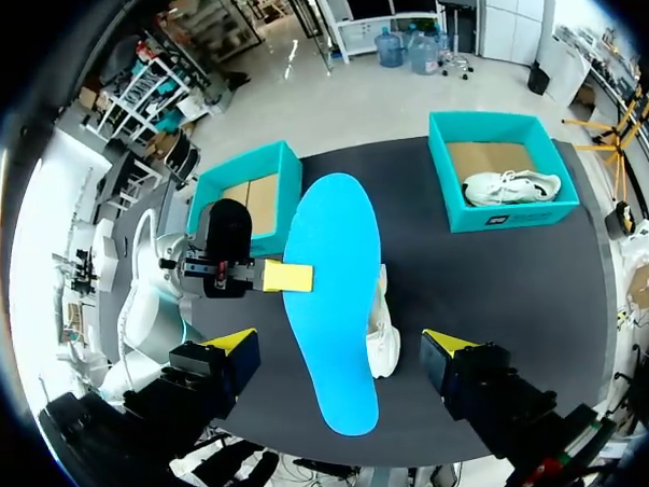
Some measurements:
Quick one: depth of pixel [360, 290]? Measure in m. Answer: 0.16m
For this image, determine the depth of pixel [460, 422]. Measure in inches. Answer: 14in
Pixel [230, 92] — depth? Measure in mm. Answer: 2573mm
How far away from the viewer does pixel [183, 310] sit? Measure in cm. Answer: 76cm
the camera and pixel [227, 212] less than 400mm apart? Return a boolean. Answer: true
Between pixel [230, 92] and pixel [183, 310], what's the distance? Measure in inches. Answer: 125in
